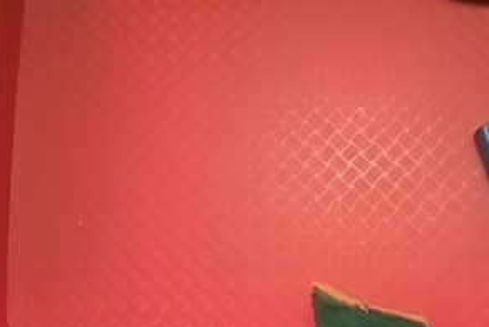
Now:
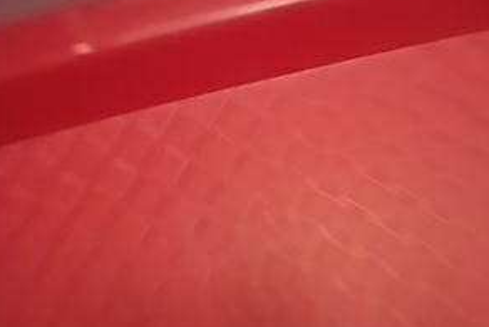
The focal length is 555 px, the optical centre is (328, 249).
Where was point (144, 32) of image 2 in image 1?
out of view
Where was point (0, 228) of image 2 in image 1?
out of view
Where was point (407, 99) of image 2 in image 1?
out of view
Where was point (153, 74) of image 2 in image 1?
out of view
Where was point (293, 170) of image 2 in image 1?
out of view
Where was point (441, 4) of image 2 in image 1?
out of view
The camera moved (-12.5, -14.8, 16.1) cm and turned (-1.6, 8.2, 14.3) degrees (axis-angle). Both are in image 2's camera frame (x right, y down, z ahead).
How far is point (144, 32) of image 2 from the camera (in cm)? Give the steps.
Match in image 1: out of view, so can't triangulate
Depth ≈ 11.3 cm
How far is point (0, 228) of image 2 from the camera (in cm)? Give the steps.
Match in image 1: out of view, so can't triangulate
Depth ≈ 12.1 cm
